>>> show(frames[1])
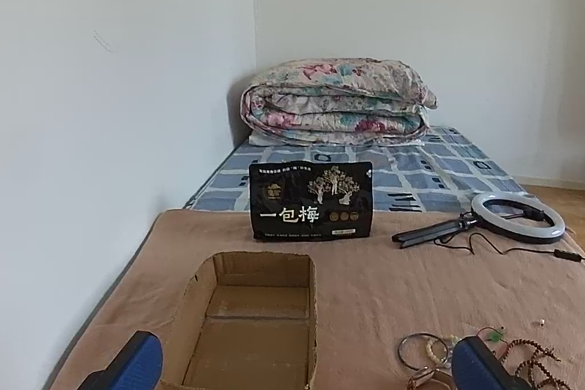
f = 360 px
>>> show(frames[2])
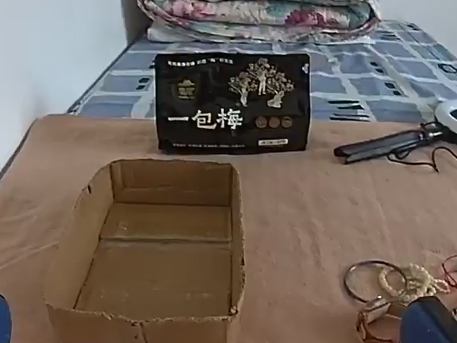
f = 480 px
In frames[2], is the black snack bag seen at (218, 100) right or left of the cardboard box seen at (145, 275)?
Right
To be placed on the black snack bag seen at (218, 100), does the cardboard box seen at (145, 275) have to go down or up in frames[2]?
Up
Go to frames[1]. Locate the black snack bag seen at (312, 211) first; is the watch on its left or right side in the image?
Right
